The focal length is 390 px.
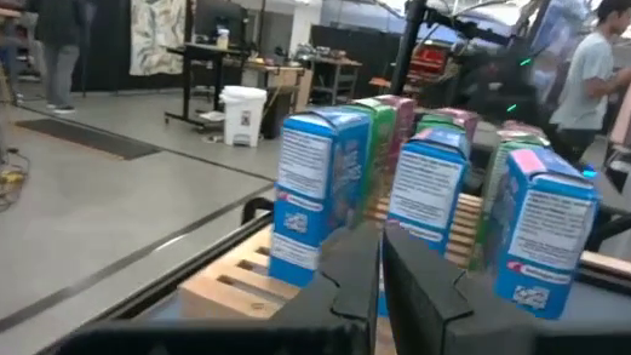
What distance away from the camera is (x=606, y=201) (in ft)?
3.344

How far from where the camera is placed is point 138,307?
19.15 inches

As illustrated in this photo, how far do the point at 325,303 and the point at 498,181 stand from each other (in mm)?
282

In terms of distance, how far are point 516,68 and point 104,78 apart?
230.77 inches

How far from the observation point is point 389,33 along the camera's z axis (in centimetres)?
553.9

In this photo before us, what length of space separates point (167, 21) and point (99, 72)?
1293 millimetres

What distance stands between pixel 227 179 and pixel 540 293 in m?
3.276

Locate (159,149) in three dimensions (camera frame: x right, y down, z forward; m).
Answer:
(-1.484, -0.268, 3.854)

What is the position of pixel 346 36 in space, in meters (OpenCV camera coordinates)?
(0.464, -2.045, 5.647)

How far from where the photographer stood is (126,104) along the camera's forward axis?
17.544ft

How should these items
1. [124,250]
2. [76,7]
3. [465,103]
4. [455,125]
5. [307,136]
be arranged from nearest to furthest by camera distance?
[307,136] → [455,125] → [465,103] → [124,250] → [76,7]

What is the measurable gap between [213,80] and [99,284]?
3751 millimetres

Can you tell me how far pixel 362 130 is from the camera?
0.295 metres

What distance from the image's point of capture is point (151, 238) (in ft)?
7.656

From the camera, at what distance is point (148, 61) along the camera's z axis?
19.327ft

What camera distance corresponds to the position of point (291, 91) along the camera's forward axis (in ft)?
17.746

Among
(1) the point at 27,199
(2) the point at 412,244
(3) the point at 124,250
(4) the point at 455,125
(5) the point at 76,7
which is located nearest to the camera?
(2) the point at 412,244

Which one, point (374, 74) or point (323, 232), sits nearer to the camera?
point (323, 232)

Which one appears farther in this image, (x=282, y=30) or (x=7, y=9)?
(x=282, y=30)

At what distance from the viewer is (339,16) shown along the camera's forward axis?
5.578 metres

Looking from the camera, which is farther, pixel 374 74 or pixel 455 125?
pixel 374 74

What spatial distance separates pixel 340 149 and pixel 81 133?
170.39 inches

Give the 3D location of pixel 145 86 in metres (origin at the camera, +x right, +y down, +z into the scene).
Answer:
(-2.510, -1.354, 5.990)
